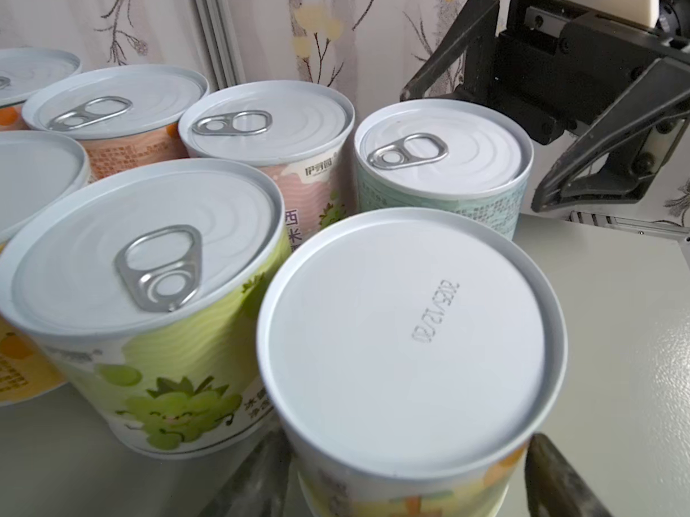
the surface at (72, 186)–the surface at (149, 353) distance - 7.4 cm.
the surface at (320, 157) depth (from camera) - 15.2 cm.
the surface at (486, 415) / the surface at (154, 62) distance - 74.5 cm.
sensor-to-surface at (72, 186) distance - 14.0 cm.
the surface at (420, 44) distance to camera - 62.8 cm.
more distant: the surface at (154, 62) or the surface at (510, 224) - The surface at (154, 62).
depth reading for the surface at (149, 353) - 9.9 cm.
